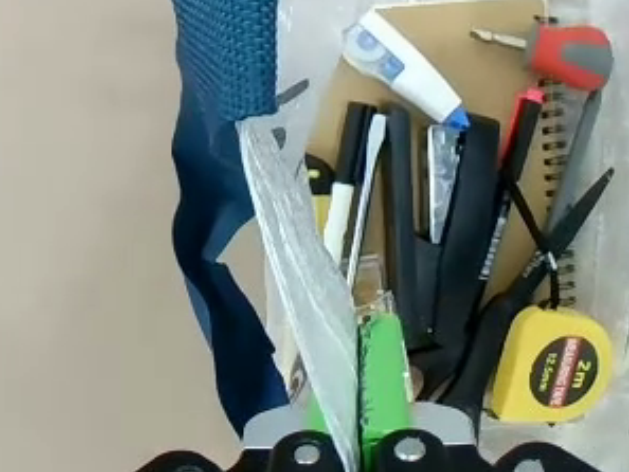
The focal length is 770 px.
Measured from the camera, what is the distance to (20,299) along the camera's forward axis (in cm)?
40.5

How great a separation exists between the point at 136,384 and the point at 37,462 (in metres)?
0.085

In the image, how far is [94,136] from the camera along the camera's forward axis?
38.8 centimetres

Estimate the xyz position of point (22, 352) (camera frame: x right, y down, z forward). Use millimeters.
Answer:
(-165, 67, 411)

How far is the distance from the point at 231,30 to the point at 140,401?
312 millimetres

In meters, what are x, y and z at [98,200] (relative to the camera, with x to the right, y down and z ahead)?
(-0.114, -0.018, 0.395)

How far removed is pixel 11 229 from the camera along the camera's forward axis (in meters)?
0.397

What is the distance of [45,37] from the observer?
37.8cm

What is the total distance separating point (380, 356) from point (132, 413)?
1.032 feet

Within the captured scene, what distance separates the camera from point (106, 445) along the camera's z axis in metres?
0.422

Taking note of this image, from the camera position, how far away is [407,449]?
11.1 cm

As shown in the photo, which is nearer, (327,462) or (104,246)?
(327,462)

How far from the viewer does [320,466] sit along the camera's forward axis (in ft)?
0.363

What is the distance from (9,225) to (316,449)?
32.8 centimetres

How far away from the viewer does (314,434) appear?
0.118 metres
